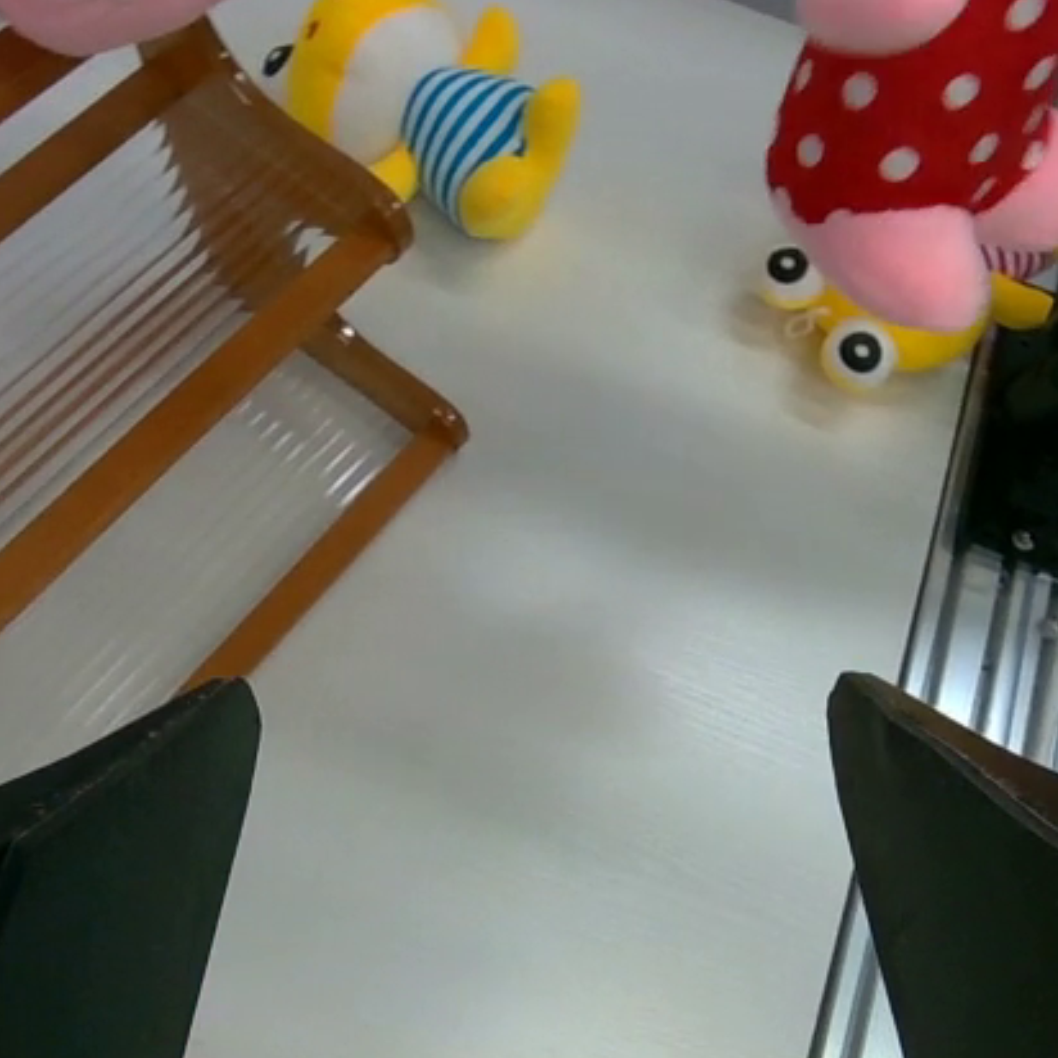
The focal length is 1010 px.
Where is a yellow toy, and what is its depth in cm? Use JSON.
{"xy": [419, 98], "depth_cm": 57.2}
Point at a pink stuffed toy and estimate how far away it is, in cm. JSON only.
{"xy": [75, 6], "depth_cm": 24.6}
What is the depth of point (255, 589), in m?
0.526
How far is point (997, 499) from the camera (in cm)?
58.8
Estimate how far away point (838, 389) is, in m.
0.615
